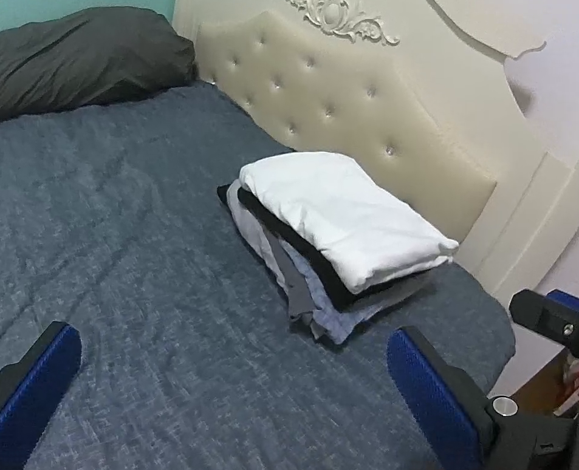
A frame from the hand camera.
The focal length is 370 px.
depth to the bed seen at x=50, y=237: 563 mm.
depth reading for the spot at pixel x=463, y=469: 73 mm.
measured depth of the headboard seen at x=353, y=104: 854 mm.
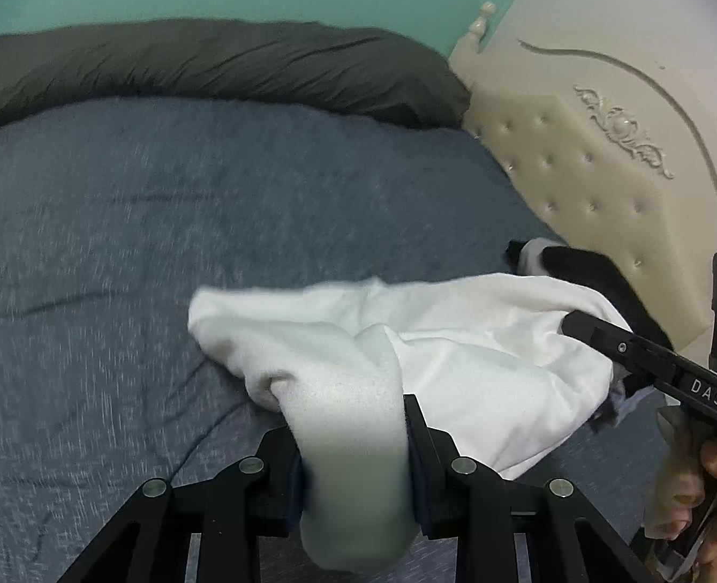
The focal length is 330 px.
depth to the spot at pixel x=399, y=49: 754 mm.
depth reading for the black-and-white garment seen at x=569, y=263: 480 mm.
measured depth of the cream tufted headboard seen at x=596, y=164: 654 mm.
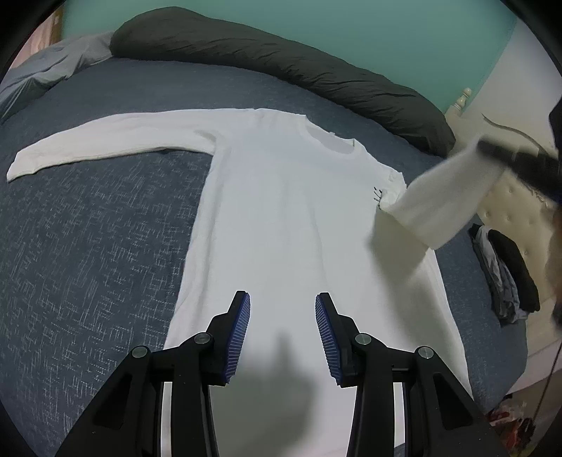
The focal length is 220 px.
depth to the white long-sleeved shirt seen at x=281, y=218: 297 mm.
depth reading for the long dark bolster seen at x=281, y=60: 612 mm.
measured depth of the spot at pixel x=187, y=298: 201 mm.
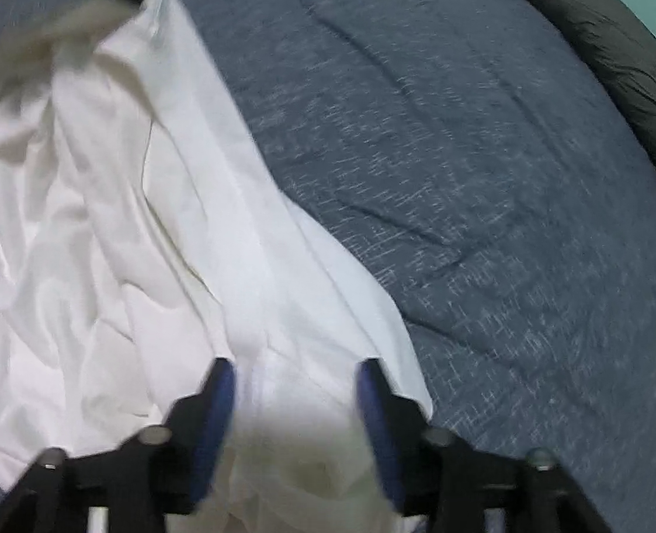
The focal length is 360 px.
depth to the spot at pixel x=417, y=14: 363 mm.
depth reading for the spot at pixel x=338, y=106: 263 mm.
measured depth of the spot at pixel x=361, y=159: 250 mm.
